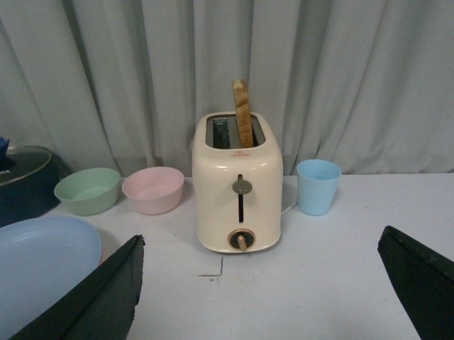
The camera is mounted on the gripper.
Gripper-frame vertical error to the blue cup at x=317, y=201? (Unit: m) down by 0.217 m
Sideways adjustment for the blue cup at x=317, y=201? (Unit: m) right by 0.146 m
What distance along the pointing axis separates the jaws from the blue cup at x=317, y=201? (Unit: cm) 32.3 cm
